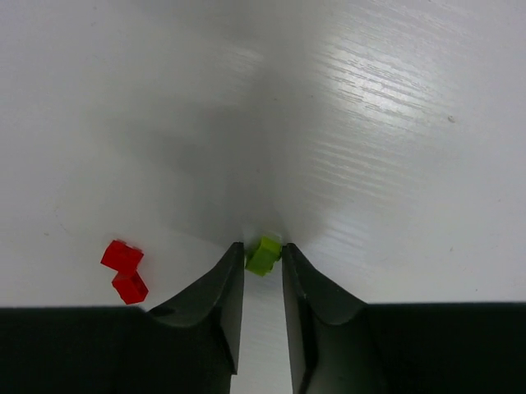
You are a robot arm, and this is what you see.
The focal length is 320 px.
Query: When the tiny red plastic brick located at column 123, row 258 is dragged toward the photo's centre, which side of it trails, right or left?
Result: left
Query: If the frame were rotated by one half-turn, where would the small yellow-green lego located at column 265, row 254 sit relative to the tiny red plastic brick located at column 123, row 258, left or right?
Result: left
